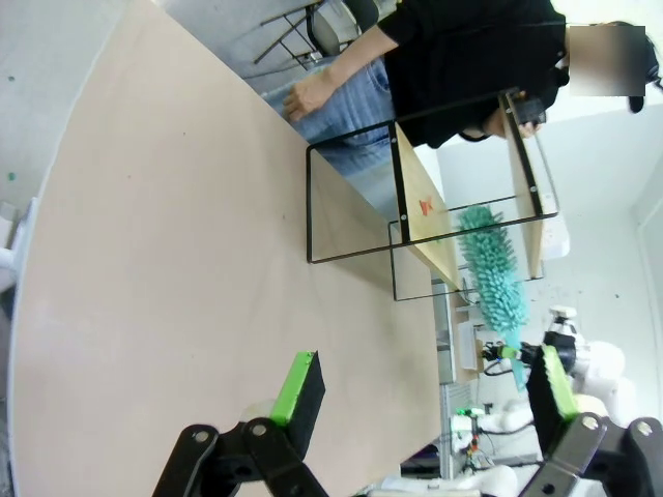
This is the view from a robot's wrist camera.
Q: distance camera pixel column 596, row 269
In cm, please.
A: About 287.9 cm from the camera.
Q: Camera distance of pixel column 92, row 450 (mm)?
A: Maybe 221 mm.
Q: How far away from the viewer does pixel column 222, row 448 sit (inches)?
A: Approximately 3.6 in.
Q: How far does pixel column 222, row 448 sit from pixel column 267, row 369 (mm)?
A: ~358 mm
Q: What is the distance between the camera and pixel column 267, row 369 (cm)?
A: It's about 43.6 cm away.
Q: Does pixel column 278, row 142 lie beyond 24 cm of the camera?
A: Yep.
